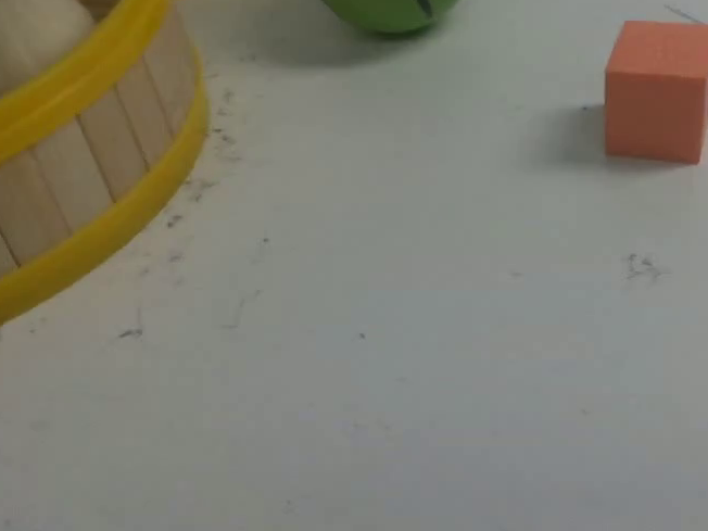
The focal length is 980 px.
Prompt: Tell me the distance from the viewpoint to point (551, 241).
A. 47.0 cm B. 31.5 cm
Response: B

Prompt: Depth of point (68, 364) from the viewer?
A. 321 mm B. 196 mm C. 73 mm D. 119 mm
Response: A

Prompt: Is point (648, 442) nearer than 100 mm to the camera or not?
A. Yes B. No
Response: B

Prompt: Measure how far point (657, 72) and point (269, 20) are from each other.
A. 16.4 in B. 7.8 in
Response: B

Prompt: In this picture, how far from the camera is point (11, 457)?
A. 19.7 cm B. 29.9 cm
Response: B

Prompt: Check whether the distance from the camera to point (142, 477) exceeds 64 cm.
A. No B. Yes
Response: A

